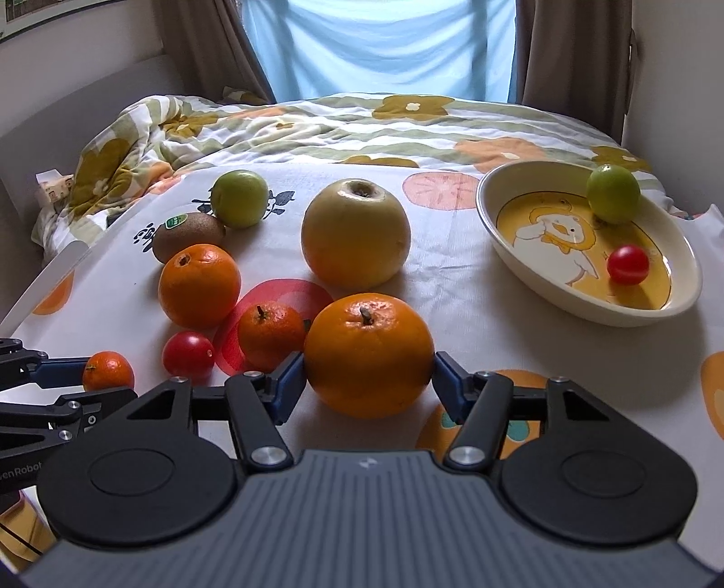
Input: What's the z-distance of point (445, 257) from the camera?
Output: It's roughly 9.2 inches from the lens.
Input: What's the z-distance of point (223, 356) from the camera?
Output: It's roughly 7.3 inches from the lens.
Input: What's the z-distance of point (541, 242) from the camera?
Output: It's roughly 9.1 inches from the lens.
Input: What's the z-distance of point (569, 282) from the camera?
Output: It's roughly 7.8 inches from the lens.
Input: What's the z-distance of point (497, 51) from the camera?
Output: It's roughly 45.7 inches from the lens.
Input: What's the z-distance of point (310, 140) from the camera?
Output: It's roughly 36.3 inches from the lens.
